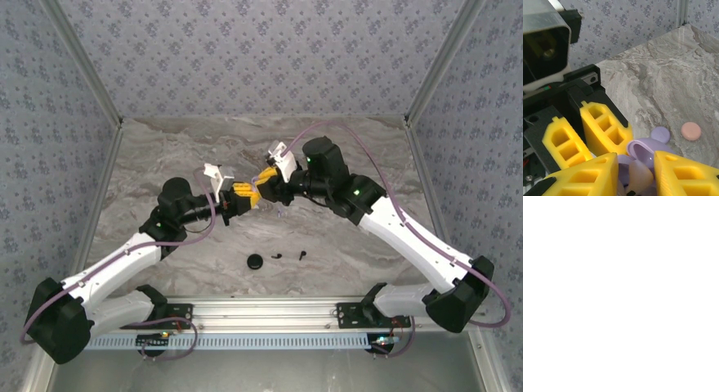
(1) From this vantage point, how far off is the pink disc near column 691, row 131?
Solution: 39.0 centimeters.
(2) Need depth of the lilac disc near column 660, row 134 from the camera.
Solution: 40.3 centimeters.
(3) how far is the lilac disc near column 660, row 134 from the pink disc near column 691, row 131 in real life
Solution: 7.7 centimeters.
(4) How much farther off is the spot at column 705, row 143 than the spot at column 583, row 151?
Solution: 27.5 centimeters.
(5) How far into the scene is the spot at column 612, row 73, counting from the camera?
Solution: 61.7 centimeters.
